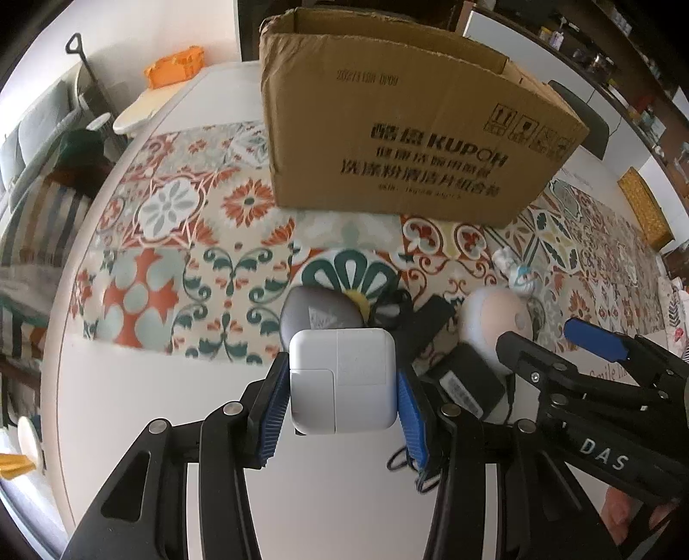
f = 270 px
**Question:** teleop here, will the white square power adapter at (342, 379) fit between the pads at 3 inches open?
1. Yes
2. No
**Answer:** 1

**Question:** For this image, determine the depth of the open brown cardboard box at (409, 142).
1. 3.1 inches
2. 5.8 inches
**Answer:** 2

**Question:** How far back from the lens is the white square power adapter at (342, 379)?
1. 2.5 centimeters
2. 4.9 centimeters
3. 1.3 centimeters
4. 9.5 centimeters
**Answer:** 4

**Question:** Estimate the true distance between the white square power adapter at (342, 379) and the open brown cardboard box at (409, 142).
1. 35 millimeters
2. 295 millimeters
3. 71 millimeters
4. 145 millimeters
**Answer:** 4

